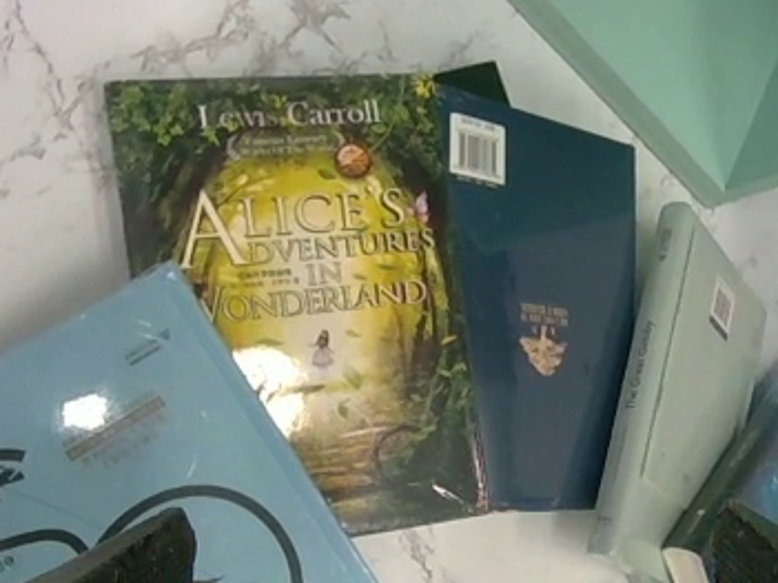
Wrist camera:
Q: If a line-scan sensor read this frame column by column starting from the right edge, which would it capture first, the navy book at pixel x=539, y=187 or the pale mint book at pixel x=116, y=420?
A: the navy book
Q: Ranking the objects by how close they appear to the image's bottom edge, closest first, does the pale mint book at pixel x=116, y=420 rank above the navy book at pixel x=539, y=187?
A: yes
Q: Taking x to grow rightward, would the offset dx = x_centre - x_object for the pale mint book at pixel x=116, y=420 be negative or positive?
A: positive
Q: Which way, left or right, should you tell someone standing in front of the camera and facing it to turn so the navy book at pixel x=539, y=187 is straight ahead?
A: left
